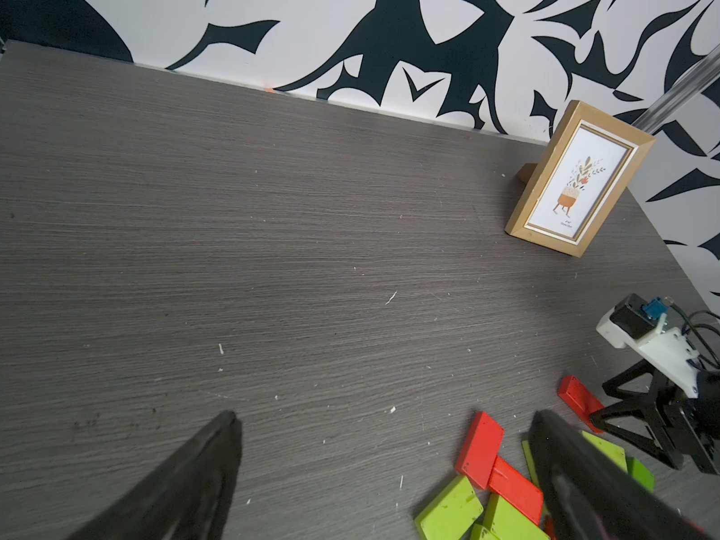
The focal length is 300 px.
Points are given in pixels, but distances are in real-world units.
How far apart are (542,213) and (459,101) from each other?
280 millimetres

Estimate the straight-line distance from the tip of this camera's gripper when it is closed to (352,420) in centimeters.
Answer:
22.0

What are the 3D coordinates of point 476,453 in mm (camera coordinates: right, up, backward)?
(118, -171, -299)

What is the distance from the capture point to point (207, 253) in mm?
338

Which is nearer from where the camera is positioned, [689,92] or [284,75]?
[284,75]

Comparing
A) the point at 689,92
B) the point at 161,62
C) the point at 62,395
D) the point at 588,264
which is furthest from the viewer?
the point at 689,92

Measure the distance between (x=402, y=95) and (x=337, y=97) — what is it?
12.3 cm

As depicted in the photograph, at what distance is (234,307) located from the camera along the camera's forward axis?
319mm

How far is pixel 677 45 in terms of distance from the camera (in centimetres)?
55.5

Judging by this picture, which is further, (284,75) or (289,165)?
(284,75)

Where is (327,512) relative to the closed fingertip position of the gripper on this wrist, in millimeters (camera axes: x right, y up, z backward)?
(-33, -142, -165)

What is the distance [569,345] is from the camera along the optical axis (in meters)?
0.408

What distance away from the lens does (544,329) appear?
41.0 cm

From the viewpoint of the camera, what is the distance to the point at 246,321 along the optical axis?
315mm

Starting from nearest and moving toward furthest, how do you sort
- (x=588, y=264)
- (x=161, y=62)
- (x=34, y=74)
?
(x=34, y=74) → (x=161, y=62) → (x=588, y=264)

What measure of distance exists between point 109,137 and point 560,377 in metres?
0.625

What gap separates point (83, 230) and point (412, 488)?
1.300 feet

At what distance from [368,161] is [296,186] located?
0.129 meters

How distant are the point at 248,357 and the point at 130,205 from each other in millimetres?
205

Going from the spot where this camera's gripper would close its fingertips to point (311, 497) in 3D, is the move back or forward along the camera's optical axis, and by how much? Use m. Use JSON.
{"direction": "forward", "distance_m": 0.166}

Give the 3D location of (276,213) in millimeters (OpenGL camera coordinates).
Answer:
(-103, 67, -386)

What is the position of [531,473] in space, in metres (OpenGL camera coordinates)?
(0.183, -0.201, -0.313)

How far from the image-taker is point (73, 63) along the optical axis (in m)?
0.412

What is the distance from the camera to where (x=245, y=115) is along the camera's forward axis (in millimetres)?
450

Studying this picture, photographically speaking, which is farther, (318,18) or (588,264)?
(588,264)

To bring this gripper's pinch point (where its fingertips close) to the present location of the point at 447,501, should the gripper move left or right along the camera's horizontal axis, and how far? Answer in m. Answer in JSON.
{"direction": "right", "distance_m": 0.073}

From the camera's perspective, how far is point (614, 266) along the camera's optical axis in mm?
521
